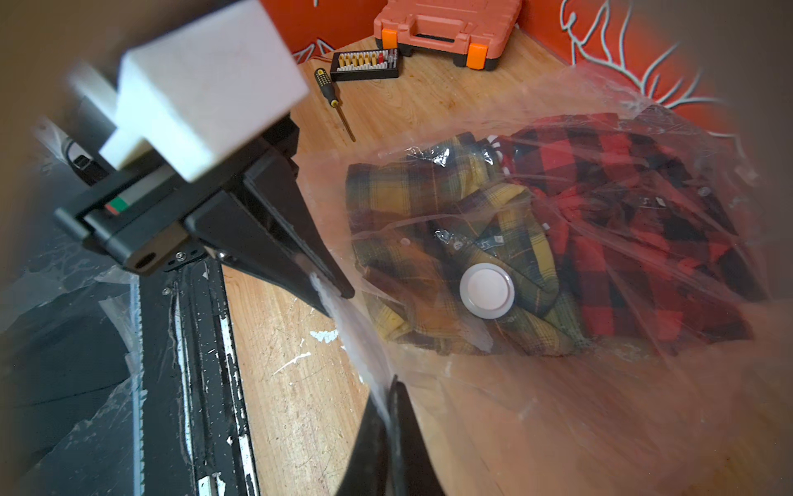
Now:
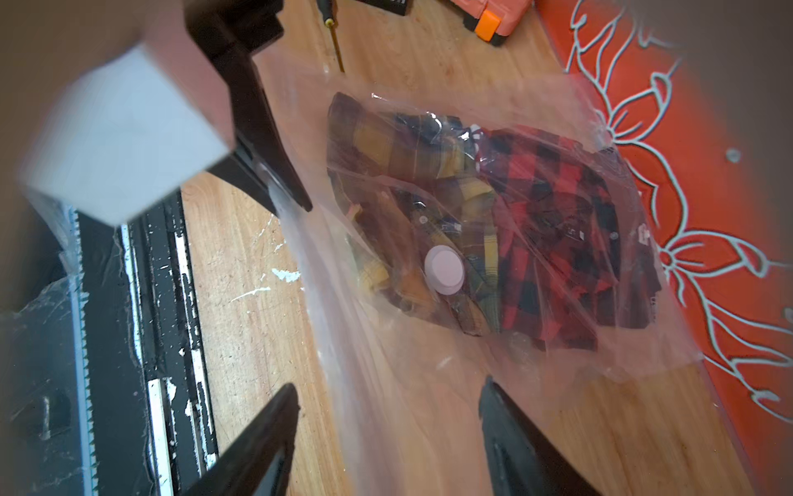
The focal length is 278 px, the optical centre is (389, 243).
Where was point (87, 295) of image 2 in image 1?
[146, 393]
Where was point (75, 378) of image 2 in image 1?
[132, 485]
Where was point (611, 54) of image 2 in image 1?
[616, 33]
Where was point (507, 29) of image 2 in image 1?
[497, 51]
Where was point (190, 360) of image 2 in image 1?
[238, 449]
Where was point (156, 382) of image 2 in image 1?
[206, 480]
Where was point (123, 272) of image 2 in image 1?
[176, 363]
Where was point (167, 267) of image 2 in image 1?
[214, 351]
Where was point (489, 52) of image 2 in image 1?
[486, 77]
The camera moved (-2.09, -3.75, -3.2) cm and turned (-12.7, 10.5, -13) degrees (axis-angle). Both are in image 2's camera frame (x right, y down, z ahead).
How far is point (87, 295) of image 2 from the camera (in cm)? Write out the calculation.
In image 1: (146, 393)
Lens distortion: small, but non-square pixels can throw off triangulation
Estimated depth ≈ 34.3 cm
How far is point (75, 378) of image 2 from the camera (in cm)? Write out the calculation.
In image 1: (132, 485)
Lens distortion: small, but non-square pixels can throw off triangulation
Estimated depth ≈ 32.2 cm
